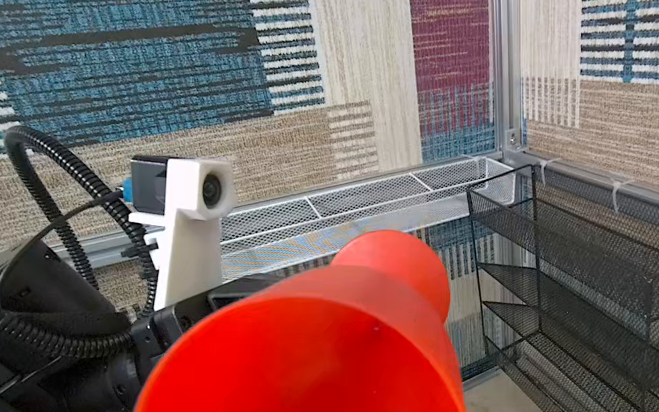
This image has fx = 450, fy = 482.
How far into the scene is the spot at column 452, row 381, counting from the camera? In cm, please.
10.3 cm
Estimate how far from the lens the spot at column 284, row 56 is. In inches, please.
25.0 in
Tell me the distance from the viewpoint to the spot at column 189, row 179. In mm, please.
286 mm
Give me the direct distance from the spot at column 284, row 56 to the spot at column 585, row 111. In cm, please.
40.5 cm
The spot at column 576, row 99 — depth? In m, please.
0.584 m
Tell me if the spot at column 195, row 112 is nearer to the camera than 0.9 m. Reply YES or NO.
YES
